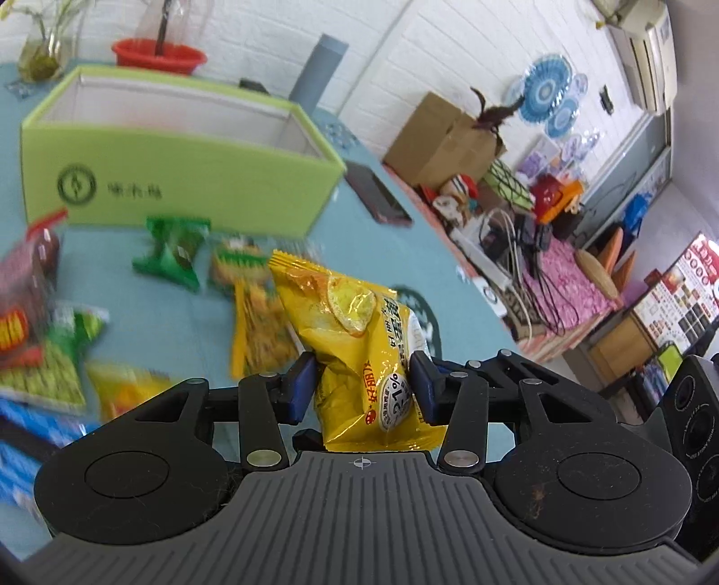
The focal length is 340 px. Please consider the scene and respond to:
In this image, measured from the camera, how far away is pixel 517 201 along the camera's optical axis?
1.034 m

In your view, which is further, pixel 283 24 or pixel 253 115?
pixel 283 24

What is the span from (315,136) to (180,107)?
0.163 metres

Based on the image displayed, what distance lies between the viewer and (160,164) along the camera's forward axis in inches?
7.87

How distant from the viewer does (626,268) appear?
2.534 m

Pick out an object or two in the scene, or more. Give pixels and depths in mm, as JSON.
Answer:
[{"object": "yellow snack bag", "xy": [355, 342], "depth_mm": 131}, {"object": "open green box", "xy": [180, 149], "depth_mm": 199}]

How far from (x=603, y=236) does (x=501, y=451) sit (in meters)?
2.981

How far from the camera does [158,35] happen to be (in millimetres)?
373

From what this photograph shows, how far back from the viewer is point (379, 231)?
0.440 metres

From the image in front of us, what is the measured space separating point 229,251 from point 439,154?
727 millimetres

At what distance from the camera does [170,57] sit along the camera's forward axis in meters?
0.423

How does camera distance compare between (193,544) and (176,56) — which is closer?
(193,544)

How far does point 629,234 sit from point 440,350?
9.898ft

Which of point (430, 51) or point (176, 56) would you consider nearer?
point (176, 56)

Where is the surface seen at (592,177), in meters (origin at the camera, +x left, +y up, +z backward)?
(-1.408, 0.656, -1.676)

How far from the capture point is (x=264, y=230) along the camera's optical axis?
299 millimetres

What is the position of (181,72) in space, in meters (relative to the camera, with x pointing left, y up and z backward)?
(0.304, 0.345, -0.408)

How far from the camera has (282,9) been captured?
50.0 centimetres
